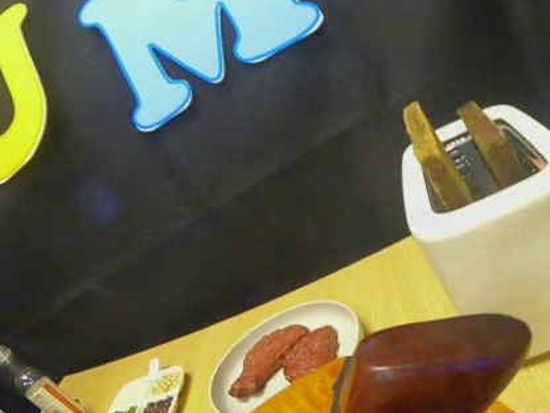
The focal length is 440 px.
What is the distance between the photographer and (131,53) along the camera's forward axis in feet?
2.044

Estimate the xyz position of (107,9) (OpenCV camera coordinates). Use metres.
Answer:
(-0.307, -0.358, 0.604)

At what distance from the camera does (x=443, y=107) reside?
61.9cm

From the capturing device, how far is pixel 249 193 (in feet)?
2.217

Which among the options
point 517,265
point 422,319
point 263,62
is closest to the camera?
point 517,265

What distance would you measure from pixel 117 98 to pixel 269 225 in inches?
13.72

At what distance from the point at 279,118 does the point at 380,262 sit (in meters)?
0.288

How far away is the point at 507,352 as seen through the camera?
6.1 centimetres

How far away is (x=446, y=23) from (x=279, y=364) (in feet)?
2.020

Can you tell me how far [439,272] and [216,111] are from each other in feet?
1.624

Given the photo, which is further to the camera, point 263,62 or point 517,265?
point 263,62

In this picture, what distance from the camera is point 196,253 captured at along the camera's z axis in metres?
0.711

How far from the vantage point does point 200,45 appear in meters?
0.614

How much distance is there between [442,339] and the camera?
68mm

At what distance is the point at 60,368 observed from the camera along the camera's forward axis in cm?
79.7

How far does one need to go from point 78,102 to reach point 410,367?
0.726 meters

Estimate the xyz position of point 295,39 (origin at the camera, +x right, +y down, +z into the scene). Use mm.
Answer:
(20, -289, 602)

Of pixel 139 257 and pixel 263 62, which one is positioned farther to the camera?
pixel 139 257

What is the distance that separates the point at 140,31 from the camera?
61.2cm

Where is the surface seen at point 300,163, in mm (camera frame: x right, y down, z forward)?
(39, -76, 657)

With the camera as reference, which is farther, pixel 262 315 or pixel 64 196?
pixel 64 196

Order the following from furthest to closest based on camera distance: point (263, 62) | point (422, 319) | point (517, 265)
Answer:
point (263, 62)
point (422, 319)
point (517, 265)

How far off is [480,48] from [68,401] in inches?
37.49
